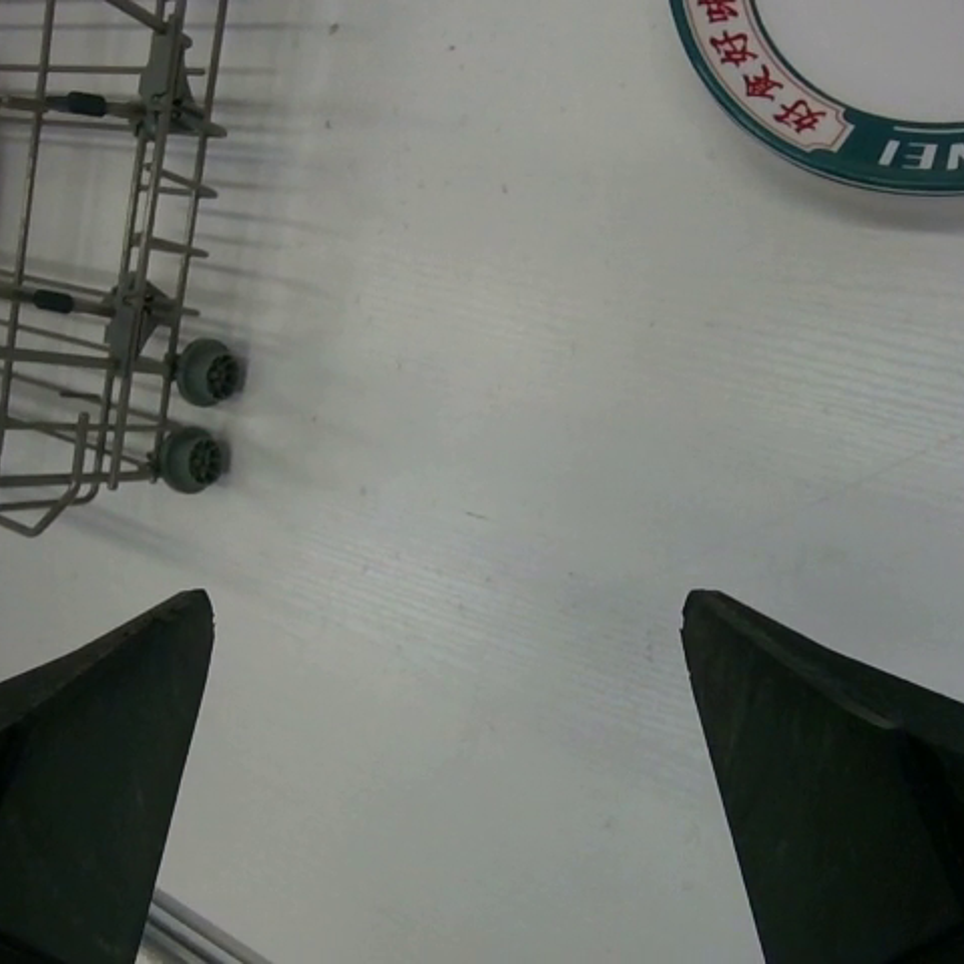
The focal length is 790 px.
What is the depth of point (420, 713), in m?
0.38
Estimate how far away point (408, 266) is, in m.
0.38
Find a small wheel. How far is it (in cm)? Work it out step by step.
Location: (191, 456)
Edges: (167, 435), (214, 482)
Size in pixels = √((214 - 167)² + (482 - 435)²) = 66 px
True size ≈ 3.4 cm
Distance from the camera = focal length · true size / size in pixels = 790 · 3.4 / 66 = 40.7 cm
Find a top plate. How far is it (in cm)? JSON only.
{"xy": [936, 99], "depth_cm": 26.7}
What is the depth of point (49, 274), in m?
0.49
